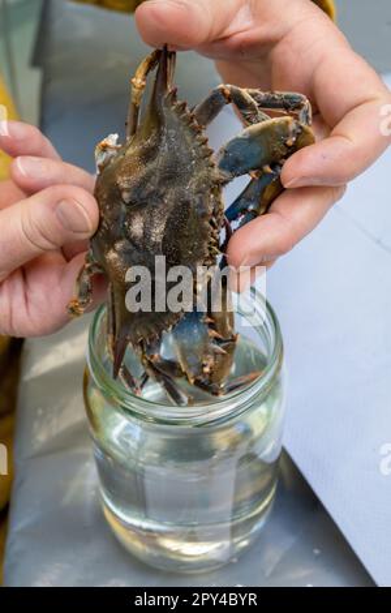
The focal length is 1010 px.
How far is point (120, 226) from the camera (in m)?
0.441
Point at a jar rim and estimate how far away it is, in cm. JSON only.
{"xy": [189, 411], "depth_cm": 45.2}
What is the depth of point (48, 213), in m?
0.447
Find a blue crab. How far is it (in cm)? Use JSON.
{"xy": [181, 217], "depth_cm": 43.7}
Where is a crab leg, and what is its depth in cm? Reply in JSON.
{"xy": [253, 104], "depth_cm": 46.9}
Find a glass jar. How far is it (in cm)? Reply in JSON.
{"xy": [189, 454], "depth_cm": 48.5}
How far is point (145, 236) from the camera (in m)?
0.436
